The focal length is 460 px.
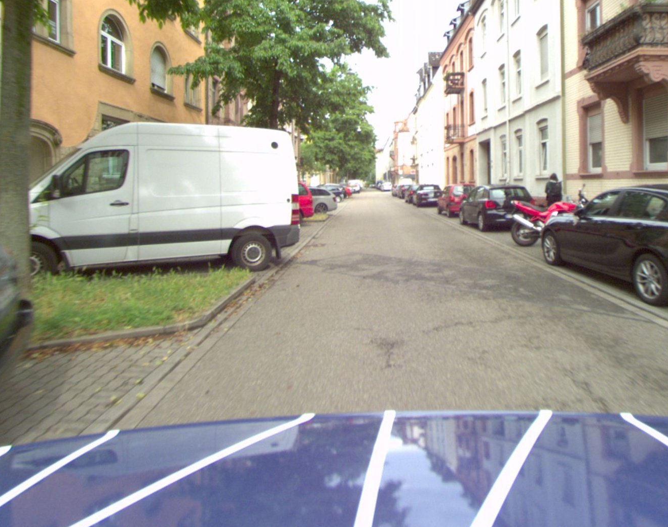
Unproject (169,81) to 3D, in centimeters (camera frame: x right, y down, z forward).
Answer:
(-694, -782, 1968)

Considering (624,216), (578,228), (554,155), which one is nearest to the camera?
(624,216)

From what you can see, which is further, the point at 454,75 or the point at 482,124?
the point at 454,75

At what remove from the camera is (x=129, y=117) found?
54.5ft

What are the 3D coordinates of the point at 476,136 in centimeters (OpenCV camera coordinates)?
(853, -748, 2579)

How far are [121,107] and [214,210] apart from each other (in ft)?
34.3

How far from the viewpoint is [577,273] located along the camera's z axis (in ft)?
24.6

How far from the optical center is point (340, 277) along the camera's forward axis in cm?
860

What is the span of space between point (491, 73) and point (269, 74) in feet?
36.4

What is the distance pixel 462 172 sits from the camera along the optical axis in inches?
1221

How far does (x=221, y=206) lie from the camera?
820 cm

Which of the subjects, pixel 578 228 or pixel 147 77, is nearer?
pixel 578 228

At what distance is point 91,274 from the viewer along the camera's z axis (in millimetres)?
7679

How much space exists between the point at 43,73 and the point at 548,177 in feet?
50.8

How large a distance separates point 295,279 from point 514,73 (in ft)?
51.9

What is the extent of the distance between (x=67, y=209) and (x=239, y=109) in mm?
23674

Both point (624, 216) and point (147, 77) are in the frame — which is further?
point (147, 77)

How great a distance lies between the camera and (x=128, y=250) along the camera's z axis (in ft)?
26.8

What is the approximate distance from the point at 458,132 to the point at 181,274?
26721 mm

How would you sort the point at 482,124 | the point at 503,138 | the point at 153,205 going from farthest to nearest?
the point at 482,124 > the point at 503,138 > the point at 153,205

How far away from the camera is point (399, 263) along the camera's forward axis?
961 centimetres

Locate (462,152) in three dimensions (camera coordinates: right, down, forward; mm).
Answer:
(8994, -7589, 30272)

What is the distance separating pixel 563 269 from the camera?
24.5 feet
